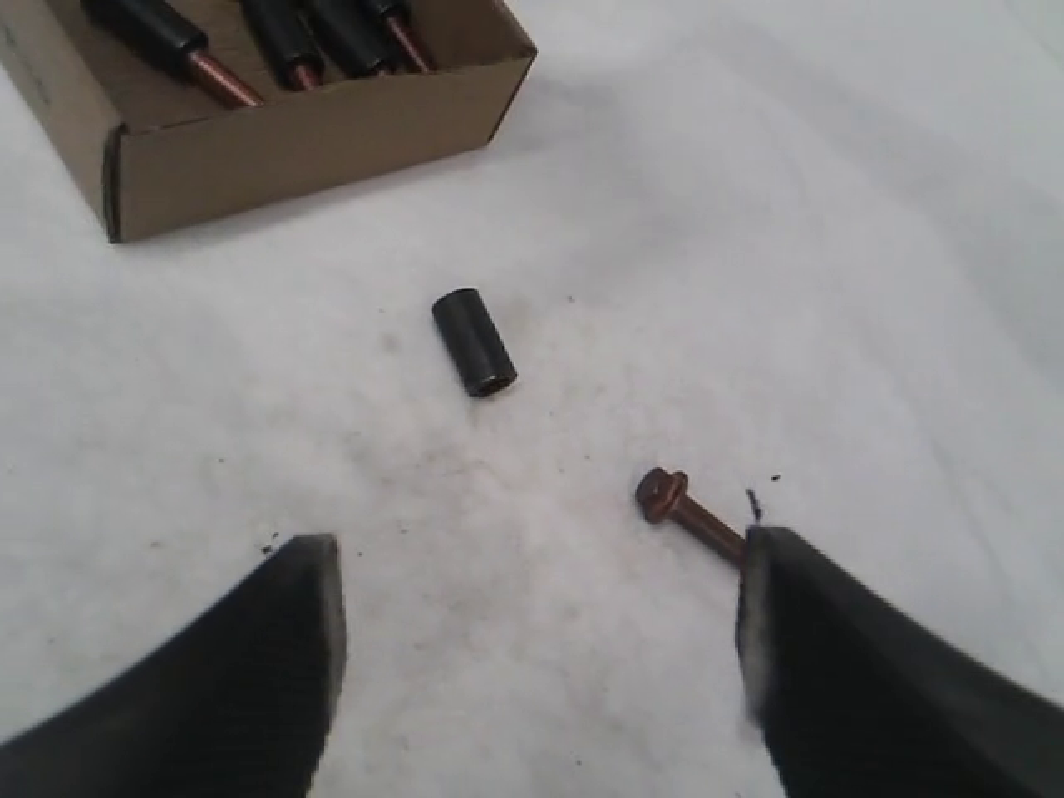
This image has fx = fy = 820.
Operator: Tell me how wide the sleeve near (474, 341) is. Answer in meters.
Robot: Looks like 0.02 meters.
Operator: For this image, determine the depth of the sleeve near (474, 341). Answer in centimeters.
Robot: About 27 centimeters from the camera.
